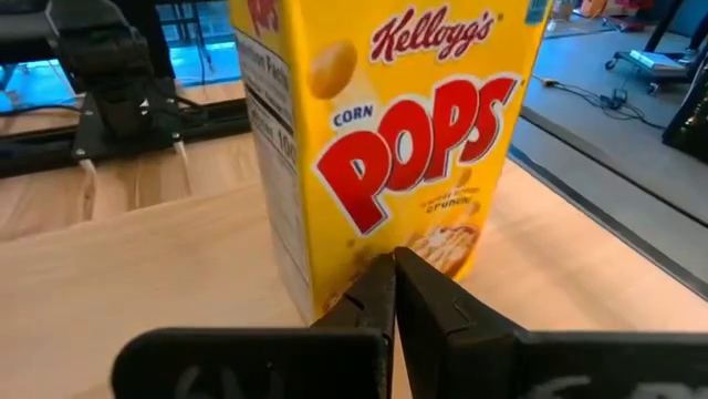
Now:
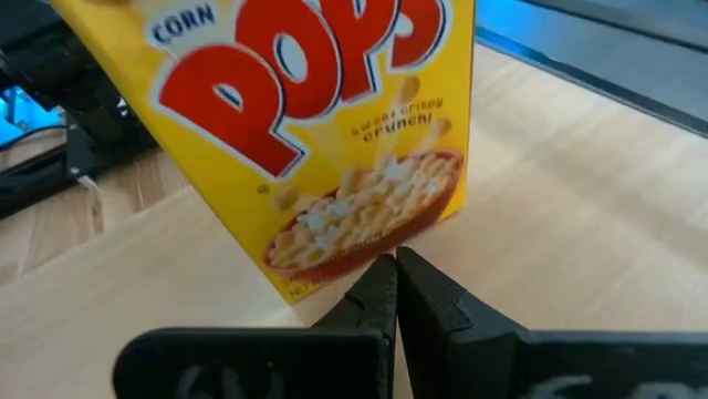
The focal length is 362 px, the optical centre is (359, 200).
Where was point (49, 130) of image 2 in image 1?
[60, 109]
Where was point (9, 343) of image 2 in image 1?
[19, 286]
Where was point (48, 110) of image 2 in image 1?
[77, 93]
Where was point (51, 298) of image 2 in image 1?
[64, 256]
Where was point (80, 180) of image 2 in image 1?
[82, 162]
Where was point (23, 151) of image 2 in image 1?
[29, 122]
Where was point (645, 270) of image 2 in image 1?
hidden
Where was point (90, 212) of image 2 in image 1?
[82, 195]
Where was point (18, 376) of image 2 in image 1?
[24, 315]
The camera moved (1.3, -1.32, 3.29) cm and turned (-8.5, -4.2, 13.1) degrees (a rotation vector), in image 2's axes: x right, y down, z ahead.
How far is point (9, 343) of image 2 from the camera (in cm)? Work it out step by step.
Match in image 1: (19, 286)
Lens distortion: small
Without the rotation = (19, 286) rotated by (8.5, 4.2, -13.1) degrees = (96, 292)
Parallax in x = 96 - 9 = 87 px
Pixels from centre = 96 - 359 = -263 px
Depth = (focal length * move right - pixels from centre * move ahead) / parallax = (362 * 1.3 - (-263) * 3.29) / 87 = (470.6 - (-865.27)) / 87 = 1335.87 / 87 = 15.4 cm
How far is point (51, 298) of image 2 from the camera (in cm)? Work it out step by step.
Match in image 1: (64, 256)
Lens distortion: small
Without the rotation = (64, 256) rotated by (8.5, 4.2, -13.1) degrees = (124, 258)
Parallax in x = 124 - 51 = 73 px
Pixels from centre = 124 - 359 = -235 px
Depth = (focal length * move right - pixels from centre * move ahead) / parallax = (362 * 1.3 - (-235) * 3.29) / 73 = (470.6 - (-773.15)) / 73 = 1243.75 / 73 = 17.0 cm
